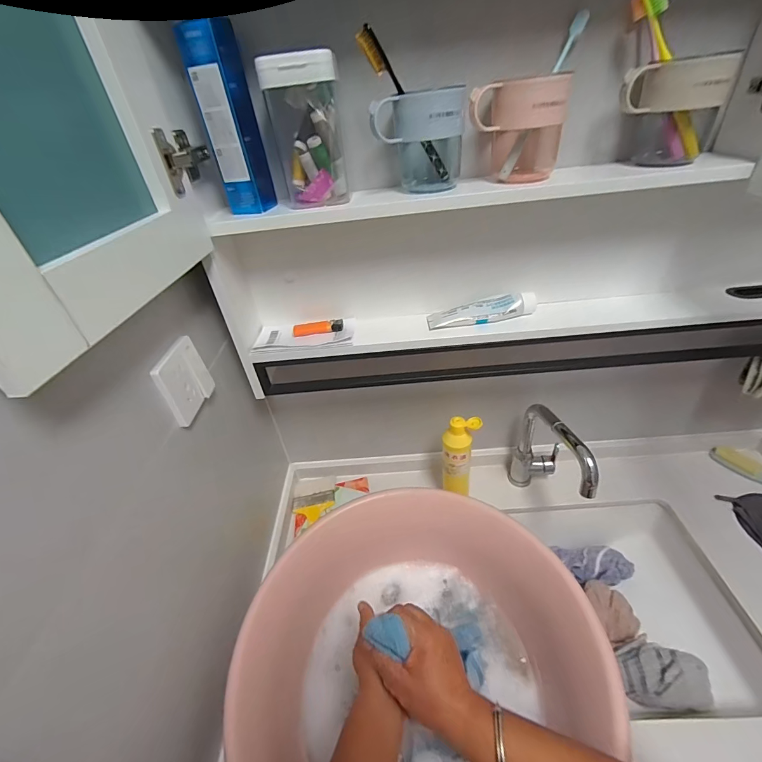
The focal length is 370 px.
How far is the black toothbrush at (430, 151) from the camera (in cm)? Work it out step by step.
Opposite edges: (361, 29), (442, 181)
Actual span across the line of sight: about 20.1 cm
Apparent span = sqrt((442 - 361)^2 + (181 - 29)^2) = 172 px
Distance = focal length * actual span / apparent span = 370 * 20.1 / 172 = 43.2 cm
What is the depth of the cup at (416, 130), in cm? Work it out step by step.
Opposite edges: (419, 90), (419, 193)
Actual span across the line of sight: about 12.6 cm
Apparent span = 193 - 90 = 103 px
Distance = focal length * actual span / apparent span = 370 * 12.6 / 103 = 45.3 cm
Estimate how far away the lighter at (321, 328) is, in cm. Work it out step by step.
Opposite edges: (292, 331), (343, 324)
Actual span across the line of sight: about 8.4 cm
Apparent span = sqrt((343 - 292)^2 + (331 - 324)^2) = 51 px
Distance = focal length * actual span / apparent span = 370 * 8.4 / 51 = 60.9 cm
